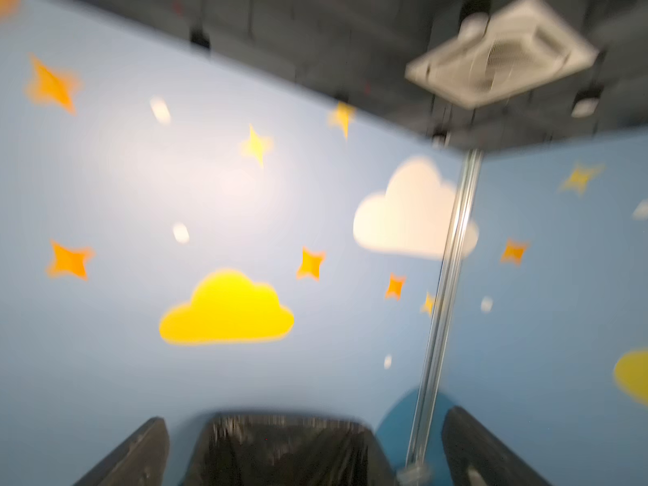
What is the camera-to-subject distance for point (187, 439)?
0.463 meters

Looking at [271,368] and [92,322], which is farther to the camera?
[271,368]

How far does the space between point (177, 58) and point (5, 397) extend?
1.650 ft

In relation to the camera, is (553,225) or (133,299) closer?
(133,299)

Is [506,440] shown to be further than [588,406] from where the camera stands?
Yes

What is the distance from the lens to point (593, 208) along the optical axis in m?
0.558

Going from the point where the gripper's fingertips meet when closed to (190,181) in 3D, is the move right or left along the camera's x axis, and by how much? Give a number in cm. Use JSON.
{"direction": "left", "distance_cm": 20.0}

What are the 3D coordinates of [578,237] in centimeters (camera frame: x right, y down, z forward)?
(48.5, -0.7, 57.1)

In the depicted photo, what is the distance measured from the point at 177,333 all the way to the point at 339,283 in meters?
0.329

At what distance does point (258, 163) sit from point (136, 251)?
232mm

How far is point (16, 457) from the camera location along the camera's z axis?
0.338m

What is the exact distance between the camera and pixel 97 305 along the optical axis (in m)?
0.370

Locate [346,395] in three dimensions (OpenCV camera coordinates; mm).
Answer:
(51, 352, 653)

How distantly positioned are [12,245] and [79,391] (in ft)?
0.712

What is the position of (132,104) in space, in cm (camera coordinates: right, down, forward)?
(-26.4, -17.6, 36.5)

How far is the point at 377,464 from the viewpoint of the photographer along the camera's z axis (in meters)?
0.412

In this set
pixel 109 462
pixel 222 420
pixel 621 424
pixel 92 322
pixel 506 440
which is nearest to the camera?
pixel 109 462

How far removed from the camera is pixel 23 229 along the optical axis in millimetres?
320

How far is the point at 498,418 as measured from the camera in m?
0.654

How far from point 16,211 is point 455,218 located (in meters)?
0.848

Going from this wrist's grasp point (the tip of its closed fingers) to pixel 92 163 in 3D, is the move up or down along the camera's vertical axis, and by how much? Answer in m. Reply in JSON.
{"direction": "up", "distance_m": 0.157}

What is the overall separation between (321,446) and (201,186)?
1.530 feet

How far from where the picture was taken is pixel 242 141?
0.448m

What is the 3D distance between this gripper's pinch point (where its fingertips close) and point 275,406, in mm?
542

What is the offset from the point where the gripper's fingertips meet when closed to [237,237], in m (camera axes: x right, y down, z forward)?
(-0.144, -0.064, 0.375)

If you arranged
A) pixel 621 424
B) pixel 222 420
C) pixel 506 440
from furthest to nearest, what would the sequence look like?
pixel 506 440 → pixel 621 424 → pixel 222 420

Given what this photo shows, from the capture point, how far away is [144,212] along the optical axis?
0.387m
